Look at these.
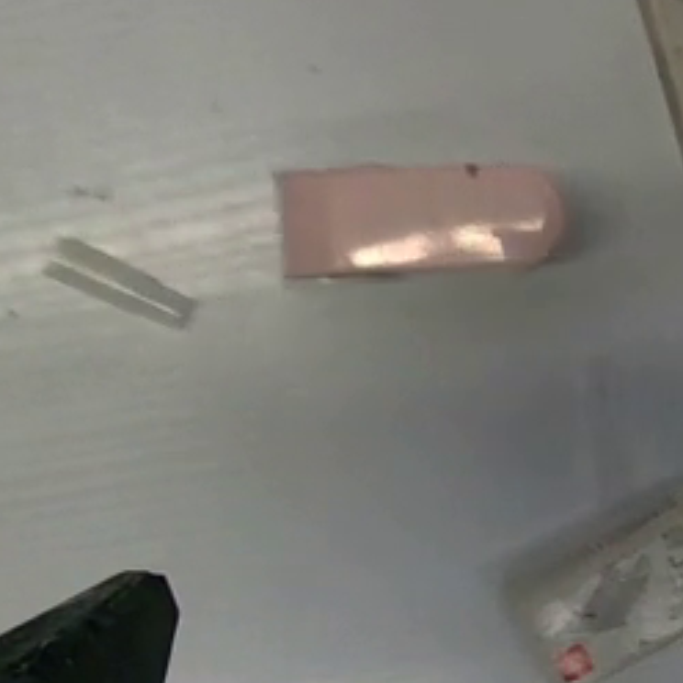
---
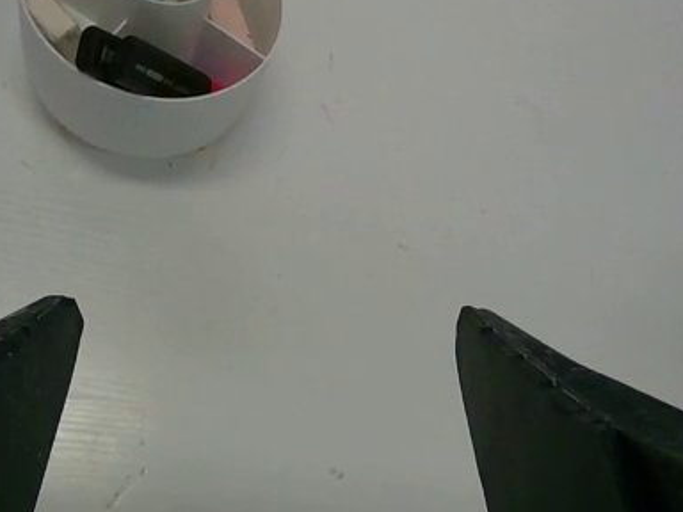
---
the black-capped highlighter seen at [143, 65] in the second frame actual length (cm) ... 7.5
